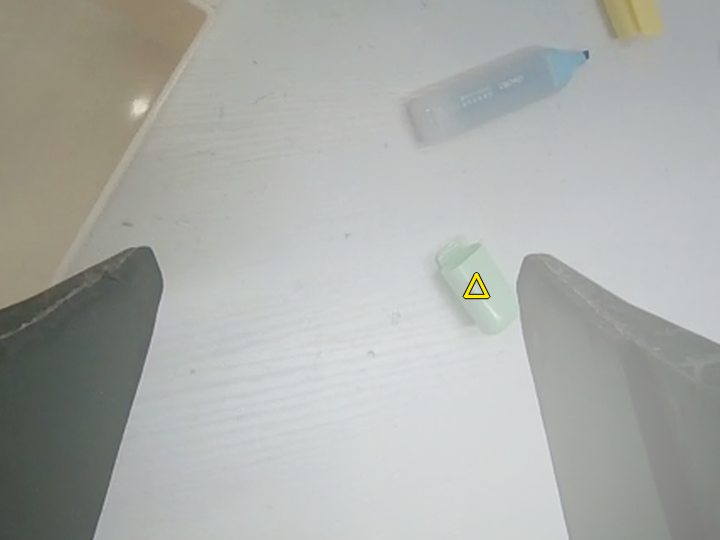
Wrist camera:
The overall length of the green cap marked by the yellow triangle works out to 4.8 centimetres.
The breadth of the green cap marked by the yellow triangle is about 2.5 centimetres.
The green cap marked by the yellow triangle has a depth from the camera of 30.4 centimetres.
